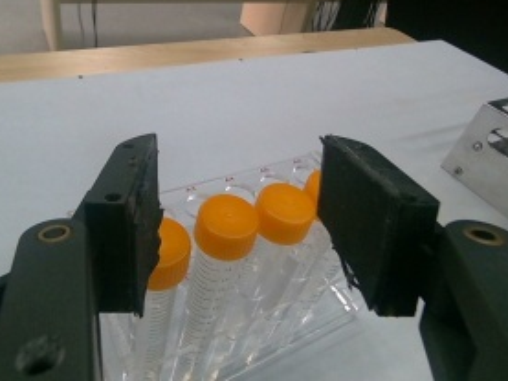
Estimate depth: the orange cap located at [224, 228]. 12.8 centimeters, roughly.
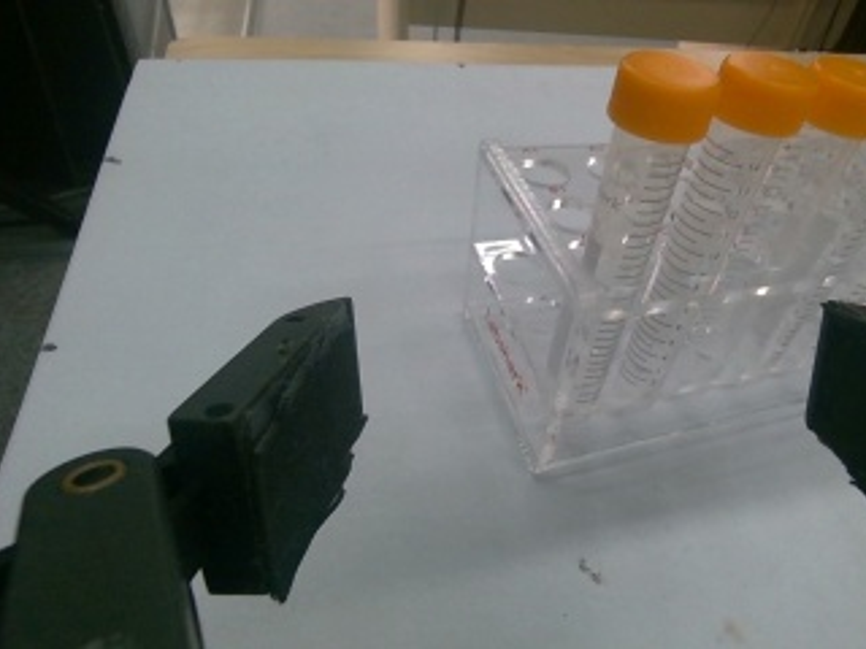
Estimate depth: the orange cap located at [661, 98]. 11.0 centimeters, roughly.
